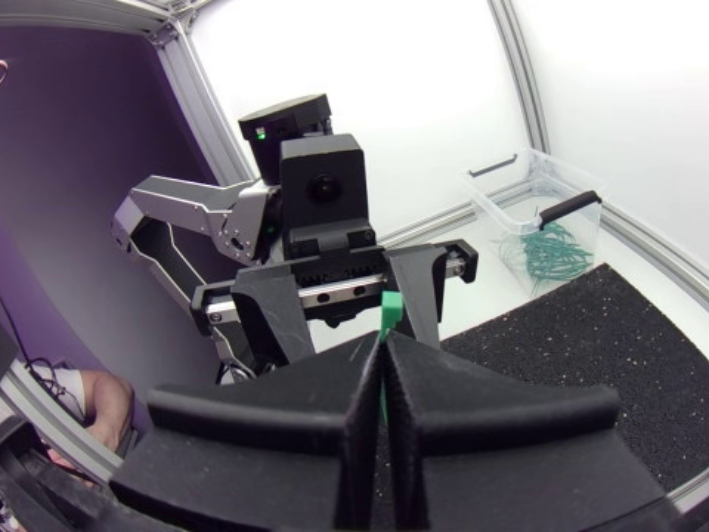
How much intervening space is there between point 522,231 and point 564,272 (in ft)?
0.535

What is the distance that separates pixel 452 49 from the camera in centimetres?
63.0

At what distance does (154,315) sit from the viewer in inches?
55.16

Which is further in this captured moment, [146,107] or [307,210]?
[146,107]

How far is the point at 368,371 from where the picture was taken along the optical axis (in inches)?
2.80

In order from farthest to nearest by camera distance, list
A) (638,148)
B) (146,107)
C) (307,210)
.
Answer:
1. (146,107)
2. (638,148)
3. (307,210)

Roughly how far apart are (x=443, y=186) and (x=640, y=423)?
68.4cm

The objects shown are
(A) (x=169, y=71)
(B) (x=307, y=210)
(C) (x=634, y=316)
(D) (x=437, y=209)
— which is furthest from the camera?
(D) (x=437, y=209)

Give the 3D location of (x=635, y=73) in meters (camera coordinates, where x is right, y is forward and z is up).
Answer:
(0.439, 0.322, 0.304)

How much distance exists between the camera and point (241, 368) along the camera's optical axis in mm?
477

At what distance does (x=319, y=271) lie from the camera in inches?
6.90

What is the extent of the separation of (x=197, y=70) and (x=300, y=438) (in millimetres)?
797

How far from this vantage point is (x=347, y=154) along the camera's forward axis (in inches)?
6.34

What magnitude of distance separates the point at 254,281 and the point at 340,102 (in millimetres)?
650

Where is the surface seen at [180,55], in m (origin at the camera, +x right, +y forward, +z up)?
(-0.406, 0.573, 0.461)

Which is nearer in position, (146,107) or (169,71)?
(169,71)

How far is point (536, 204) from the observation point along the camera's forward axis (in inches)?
28.88

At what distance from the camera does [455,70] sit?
25.83 inches

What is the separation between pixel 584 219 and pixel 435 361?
517mm

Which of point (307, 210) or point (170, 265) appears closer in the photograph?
point (307, 210)

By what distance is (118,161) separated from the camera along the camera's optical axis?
49.63 inches

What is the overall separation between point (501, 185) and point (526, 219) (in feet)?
0.474

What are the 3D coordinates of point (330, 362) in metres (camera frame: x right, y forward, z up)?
(-0.006, 0.073, -0.022)
